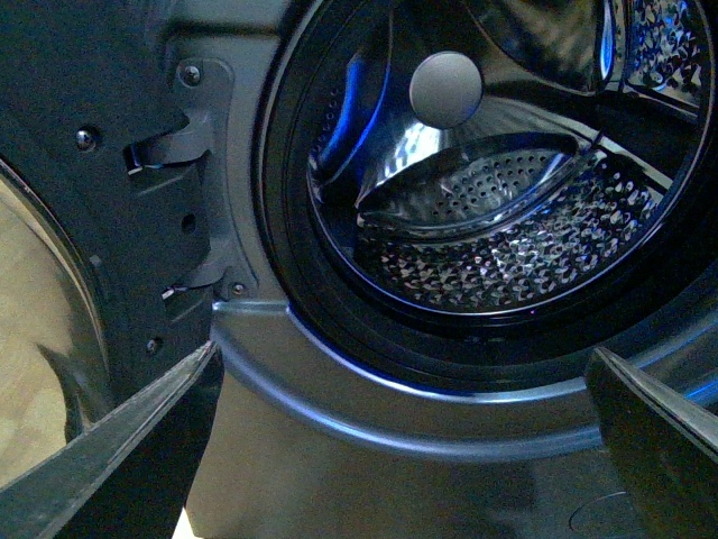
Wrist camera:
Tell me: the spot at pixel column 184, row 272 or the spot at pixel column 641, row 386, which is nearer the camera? the spot at pixel column 641, row 386
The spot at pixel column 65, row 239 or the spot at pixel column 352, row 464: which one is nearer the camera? the spot at pixel column 65, row 239
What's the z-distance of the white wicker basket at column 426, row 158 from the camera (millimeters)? not in this picture
